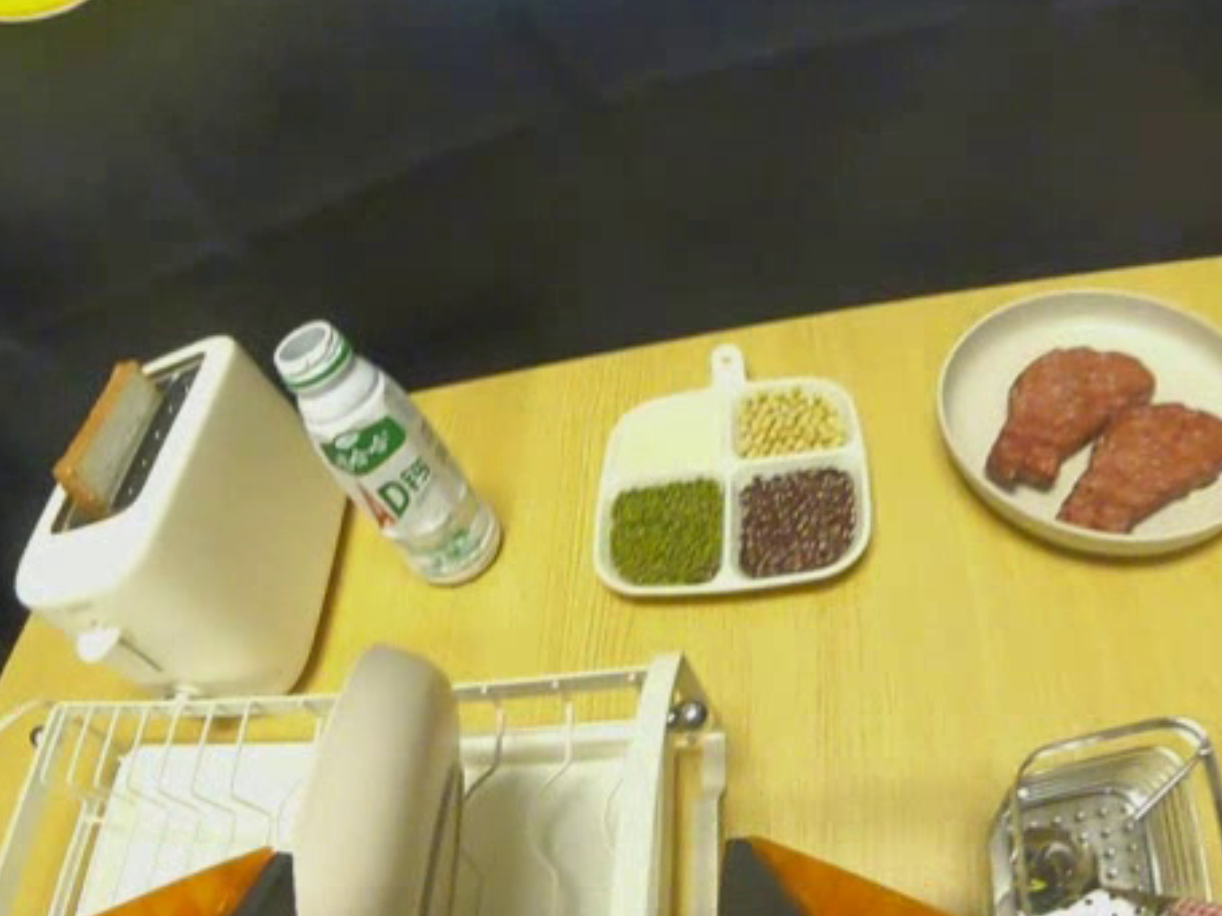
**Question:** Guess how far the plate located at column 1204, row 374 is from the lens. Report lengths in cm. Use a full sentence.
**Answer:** The plate located at column 1204, row 374 appears at a camera distance of 40.0 cm.

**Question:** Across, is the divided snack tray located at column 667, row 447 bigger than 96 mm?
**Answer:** Yep

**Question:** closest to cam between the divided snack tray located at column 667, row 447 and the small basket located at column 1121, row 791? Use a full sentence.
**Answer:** Weighing the divided snack tray located at column 667, row 447 against the small basket located at column 1121, row 791 for camera distance, the nearer is the small basket.

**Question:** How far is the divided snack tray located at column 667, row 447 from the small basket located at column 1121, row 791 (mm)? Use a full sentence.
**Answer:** Measured point to point, the divided snack tray located at column 667, row 447 and the small basket located at column 1121, row 791 are 350 mm apart.

